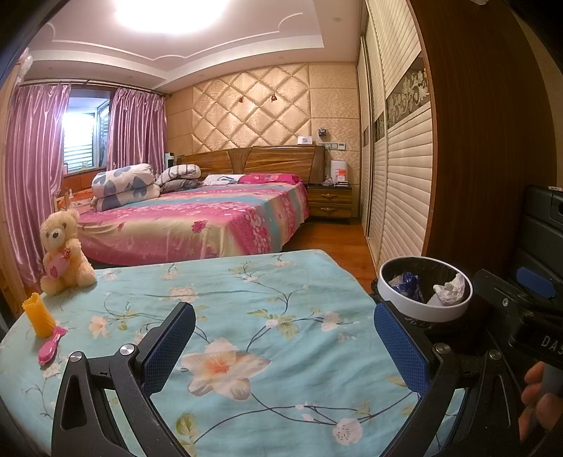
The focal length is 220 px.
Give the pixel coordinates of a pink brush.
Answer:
(50, 346)

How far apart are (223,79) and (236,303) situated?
10.389 feet

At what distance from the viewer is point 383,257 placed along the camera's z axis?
109.6 centimetres

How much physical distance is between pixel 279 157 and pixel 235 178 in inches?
22.41

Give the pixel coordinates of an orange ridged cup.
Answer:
[37, 315]

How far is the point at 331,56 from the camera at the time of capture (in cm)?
203.6

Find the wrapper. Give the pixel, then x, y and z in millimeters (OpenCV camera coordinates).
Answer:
(408, 283), at (218, 91, 331)

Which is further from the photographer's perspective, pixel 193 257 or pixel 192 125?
pixel 192 125

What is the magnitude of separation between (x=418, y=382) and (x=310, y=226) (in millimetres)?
2123

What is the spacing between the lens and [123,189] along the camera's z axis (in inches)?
54.49

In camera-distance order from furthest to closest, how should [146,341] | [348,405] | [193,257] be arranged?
1. [193,257]
2. [348,405]
3. [146,341]

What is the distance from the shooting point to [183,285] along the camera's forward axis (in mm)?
357

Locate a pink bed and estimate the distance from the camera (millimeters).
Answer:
(197,218), 855 millimeters

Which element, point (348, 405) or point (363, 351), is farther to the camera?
point (363, 351)

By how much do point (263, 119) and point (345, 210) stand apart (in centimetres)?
148.1

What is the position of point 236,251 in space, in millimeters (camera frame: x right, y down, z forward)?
(-160, 83, 795)

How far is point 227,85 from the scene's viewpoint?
8.266ft

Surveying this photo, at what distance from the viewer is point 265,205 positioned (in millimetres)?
1110

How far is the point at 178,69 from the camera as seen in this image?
2.19m

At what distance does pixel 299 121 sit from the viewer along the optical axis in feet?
7.94

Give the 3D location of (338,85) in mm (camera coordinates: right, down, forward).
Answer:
(652, -1695, 2195)

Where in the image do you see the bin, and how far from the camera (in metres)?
[422,314], 0.256 metres

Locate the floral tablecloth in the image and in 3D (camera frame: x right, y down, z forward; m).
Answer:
[246,302], at (-0.051, 0.109, 0.314)
